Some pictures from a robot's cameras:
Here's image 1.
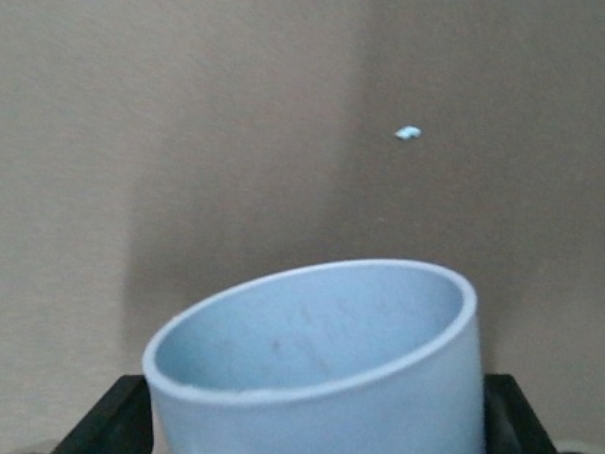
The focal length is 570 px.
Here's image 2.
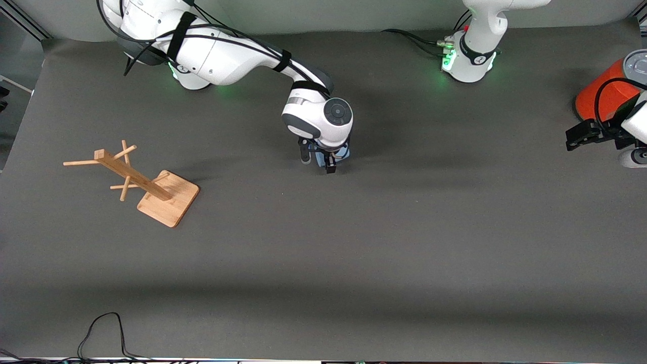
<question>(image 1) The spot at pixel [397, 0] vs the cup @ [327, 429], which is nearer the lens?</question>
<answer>cup @ [327, 429]</answer>
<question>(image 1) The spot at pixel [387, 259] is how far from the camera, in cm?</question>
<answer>17.8</answer>
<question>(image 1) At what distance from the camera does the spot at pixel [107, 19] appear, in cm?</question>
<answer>16.8</answer>
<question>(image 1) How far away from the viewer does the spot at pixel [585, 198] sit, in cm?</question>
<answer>18.1</answer>
